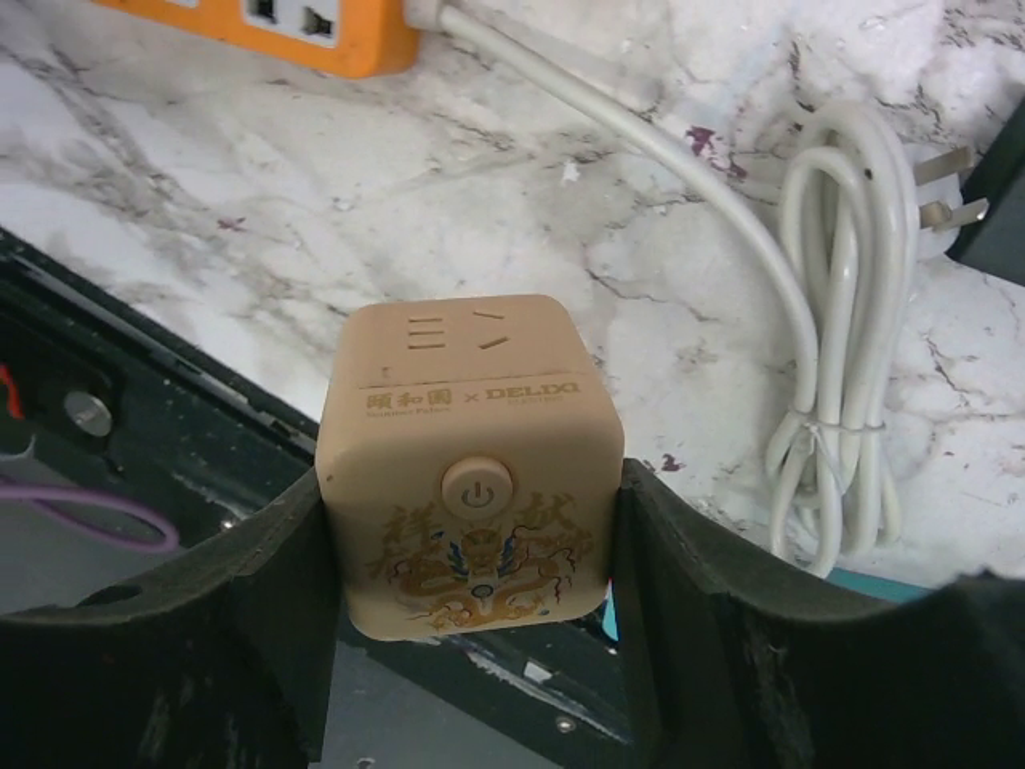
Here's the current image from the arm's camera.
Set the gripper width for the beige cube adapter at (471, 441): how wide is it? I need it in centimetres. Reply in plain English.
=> For the beige cube adapter at (471, 441), the width is 5.5cm.
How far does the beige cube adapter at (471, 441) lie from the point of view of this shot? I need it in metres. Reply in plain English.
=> From the viewpoint of this photo, the beige cube adapter at (471, 441) is 0.110m away.
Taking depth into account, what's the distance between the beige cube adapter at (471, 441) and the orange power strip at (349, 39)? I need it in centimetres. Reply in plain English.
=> The straight-line distance between the beige cube adapter at (471, 441) and the orange power strip at (349, 39) is 15.2cm.
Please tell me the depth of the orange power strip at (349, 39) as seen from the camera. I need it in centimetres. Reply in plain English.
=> The orange power strip at (349, 39) appears at a camera distance of 19.4cm.
